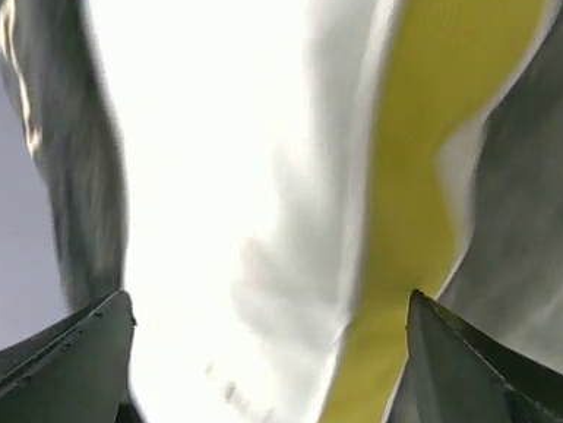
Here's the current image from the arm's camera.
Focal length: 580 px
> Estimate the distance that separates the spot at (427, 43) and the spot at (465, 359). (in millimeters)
60 millimeters
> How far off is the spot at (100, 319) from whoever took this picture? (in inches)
4.9 inches
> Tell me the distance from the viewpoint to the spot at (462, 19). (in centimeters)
11.3 centimeters
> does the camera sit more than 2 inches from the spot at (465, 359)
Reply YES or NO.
YES
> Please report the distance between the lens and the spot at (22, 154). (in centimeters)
71.1 centimeters
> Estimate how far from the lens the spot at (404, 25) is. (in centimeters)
10.9 centimeters
